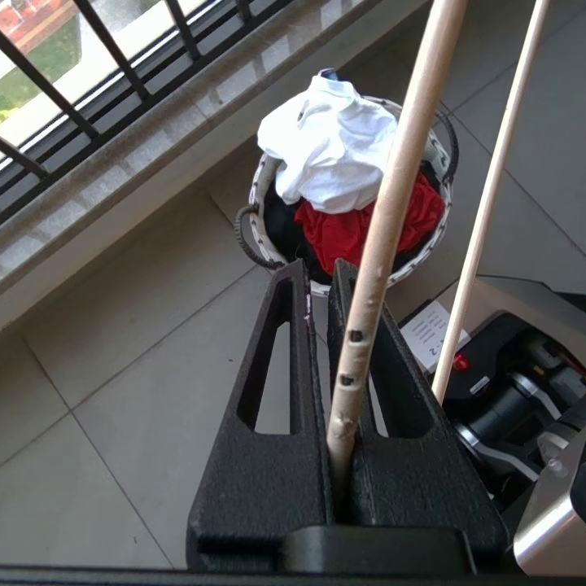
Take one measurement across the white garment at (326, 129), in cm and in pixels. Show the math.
Real size ≈ 21.4 cm
Endpoints: (308, 199), (340, 81)
Apparent size = √((340 − 308)² + (199 − 81)²) = 122 px
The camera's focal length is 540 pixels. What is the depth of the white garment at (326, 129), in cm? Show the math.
Depth = focal length × real size ÷ apparent size = 540 × 21.4 ÷ 122 = 94.7 cm
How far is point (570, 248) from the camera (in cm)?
122.2
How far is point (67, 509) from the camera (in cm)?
127.7
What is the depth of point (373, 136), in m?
0.89
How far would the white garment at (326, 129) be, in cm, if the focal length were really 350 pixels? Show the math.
Depth = focal length × real size ÷ apparent size = 350 × 21.4 ÷ 122 = 61.4 cm
